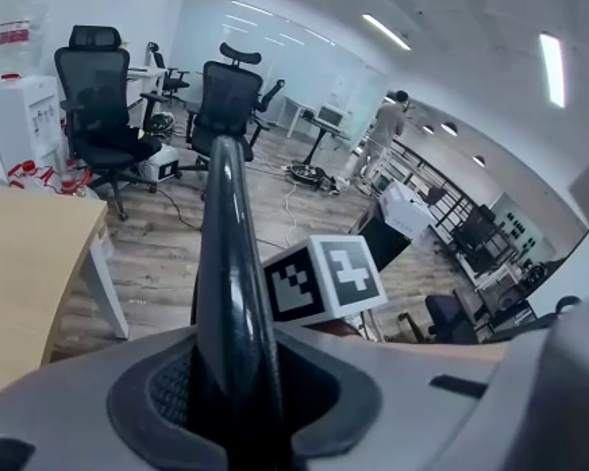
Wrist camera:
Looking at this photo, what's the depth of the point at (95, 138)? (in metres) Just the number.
0.773
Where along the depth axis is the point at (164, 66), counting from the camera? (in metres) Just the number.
2.424
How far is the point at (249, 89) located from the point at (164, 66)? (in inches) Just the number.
104.5
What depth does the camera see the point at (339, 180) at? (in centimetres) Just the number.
343.2
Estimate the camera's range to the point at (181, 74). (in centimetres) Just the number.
272.6
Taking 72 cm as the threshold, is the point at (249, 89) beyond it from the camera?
Yes.
